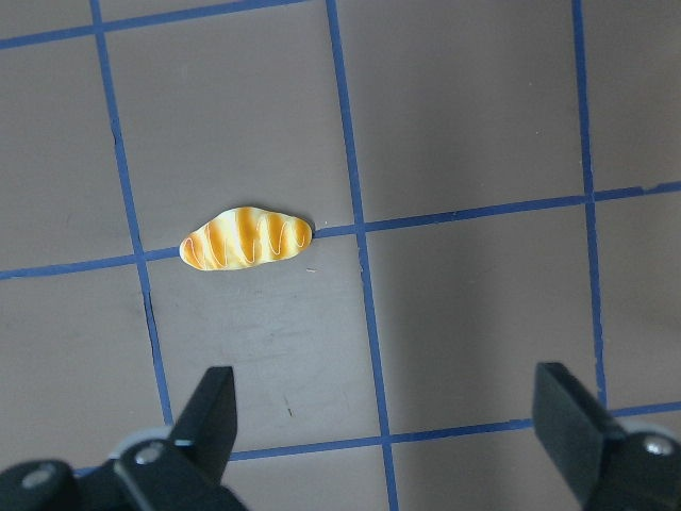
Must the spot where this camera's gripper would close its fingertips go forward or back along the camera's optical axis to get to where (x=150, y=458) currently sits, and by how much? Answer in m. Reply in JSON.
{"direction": "back", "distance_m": 0.063}

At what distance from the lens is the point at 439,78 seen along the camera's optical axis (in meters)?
0.504

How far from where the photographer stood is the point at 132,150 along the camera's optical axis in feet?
1.707

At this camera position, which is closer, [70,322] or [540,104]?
[540,104]

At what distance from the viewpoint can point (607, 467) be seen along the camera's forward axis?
10.3 centimetres

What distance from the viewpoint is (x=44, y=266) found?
1.769 feet

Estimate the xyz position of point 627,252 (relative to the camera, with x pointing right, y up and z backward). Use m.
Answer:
(0.292, 0.001, -0.522)

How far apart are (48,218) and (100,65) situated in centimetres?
17.1

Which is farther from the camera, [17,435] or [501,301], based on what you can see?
[17,435]

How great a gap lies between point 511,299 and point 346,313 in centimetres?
17.7

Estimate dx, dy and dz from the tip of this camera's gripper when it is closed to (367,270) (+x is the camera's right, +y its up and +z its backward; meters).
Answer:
(0.008, 0.020, -0.372)

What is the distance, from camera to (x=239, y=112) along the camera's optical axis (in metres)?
0.512

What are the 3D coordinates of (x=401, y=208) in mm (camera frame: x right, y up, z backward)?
(55, 48, -522)

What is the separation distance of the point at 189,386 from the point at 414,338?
25.5 centimetres

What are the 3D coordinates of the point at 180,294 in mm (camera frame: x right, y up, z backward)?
(-183, -44, -540)

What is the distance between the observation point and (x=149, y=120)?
0.516 meters

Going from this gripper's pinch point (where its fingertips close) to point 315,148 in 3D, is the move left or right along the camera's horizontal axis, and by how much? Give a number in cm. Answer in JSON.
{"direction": "left", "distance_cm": 4.6}

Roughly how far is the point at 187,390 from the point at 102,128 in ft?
0.969

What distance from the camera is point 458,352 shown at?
1.776 feet

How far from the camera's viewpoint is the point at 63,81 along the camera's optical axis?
51.3cm

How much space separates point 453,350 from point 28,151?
1.641ft

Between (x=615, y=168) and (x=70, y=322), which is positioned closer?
(x=615, y=168)

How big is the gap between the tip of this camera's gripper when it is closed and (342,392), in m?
0.408

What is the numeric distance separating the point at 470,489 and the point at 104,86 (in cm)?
58.9

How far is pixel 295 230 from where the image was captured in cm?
50.4
